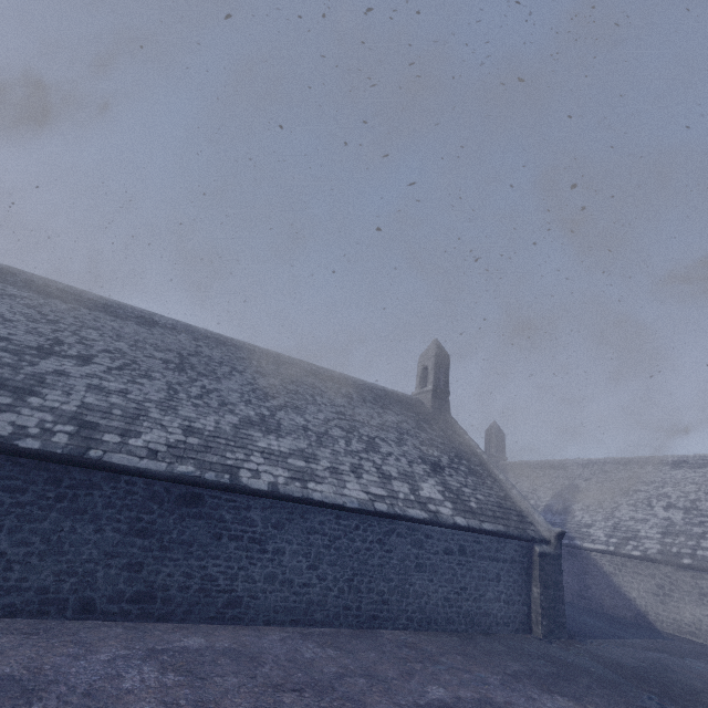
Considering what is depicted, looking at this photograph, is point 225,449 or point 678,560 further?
point 678,560

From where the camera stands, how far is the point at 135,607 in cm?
736

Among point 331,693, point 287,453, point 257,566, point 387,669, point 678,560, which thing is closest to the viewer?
point 331,693

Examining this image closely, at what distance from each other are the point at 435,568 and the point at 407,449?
4.42 metres

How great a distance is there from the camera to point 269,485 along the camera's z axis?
920 centimetres

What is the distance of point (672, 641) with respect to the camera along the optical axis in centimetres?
1416

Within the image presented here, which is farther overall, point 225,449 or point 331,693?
point 225,449

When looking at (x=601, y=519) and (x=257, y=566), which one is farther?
(x=601, y=519)

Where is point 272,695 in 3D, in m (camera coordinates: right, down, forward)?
(-1.26, 5.29, 5.49)

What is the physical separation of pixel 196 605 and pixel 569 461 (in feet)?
96.4

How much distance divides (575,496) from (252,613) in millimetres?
23680

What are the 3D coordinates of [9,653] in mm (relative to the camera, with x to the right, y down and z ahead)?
(-5263, 4570, 5406)

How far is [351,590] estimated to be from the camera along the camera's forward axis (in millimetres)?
9406

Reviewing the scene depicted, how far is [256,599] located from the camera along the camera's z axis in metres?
8.37

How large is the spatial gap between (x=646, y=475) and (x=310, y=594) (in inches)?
947

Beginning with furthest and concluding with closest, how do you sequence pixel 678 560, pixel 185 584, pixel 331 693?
pixel 678 560
pixel 185 584
pixel 331 693

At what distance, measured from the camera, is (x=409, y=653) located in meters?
8.16

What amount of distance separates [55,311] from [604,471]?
3235 centimetres

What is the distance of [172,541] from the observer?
26.1 feet

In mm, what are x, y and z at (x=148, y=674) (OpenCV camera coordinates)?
(-3179, 4962, 5484)

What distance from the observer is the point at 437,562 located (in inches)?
424

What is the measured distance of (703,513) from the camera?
17.8m

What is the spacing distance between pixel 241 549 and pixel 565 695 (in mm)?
7575
